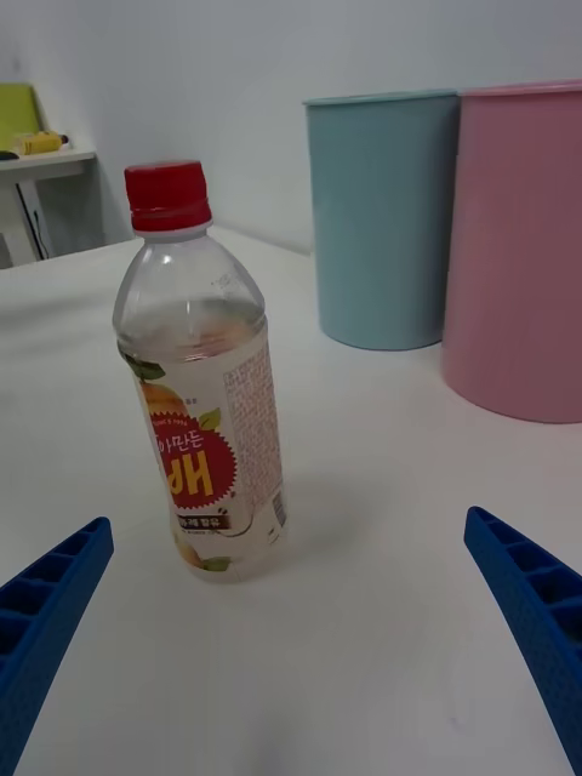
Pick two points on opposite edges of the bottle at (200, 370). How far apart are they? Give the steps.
True size: about 6.1 cm
Edge pixels: (135, 379), (269, 362)
Size in the image = sqrt((269 - 135)^2 + (379 - 362)^2) = 135 px
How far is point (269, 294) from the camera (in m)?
0.638
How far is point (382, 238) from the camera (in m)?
0.420
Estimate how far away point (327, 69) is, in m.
0.606
